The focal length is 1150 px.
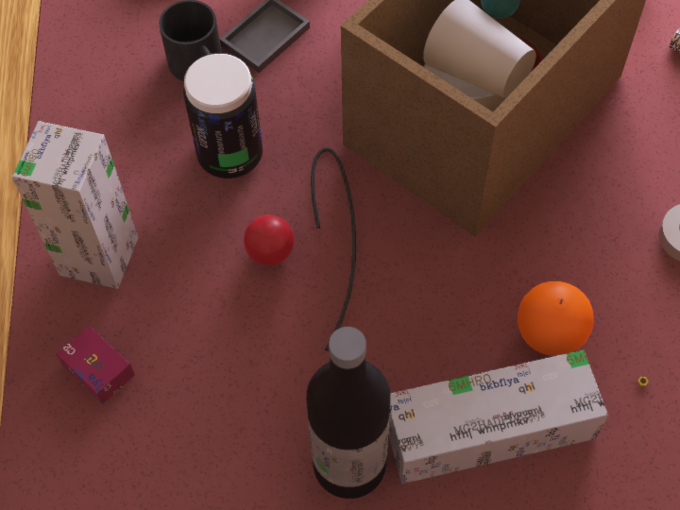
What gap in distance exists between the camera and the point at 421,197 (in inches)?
53.04

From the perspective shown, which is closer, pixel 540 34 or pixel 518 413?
pixel 518 413

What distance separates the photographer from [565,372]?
1.17 metres

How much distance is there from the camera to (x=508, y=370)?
117.1 centimetres

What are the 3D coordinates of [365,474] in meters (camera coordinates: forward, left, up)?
(1.122, -0.025, -0.213)

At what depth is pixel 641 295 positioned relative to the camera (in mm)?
1287

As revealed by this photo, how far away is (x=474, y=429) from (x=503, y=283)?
21.5cm

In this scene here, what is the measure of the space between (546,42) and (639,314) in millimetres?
387

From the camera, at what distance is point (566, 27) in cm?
141.8

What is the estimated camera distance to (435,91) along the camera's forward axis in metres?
1.16

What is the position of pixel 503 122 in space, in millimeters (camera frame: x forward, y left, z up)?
(1145, -163, 132)

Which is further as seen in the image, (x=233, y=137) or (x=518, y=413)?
(x=233, y=137)

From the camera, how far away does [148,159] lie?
1.38 m

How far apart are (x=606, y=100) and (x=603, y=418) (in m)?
0.45

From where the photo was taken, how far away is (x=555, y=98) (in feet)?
4.10

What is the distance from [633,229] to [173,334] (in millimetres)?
538

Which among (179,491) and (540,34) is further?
(540,34)
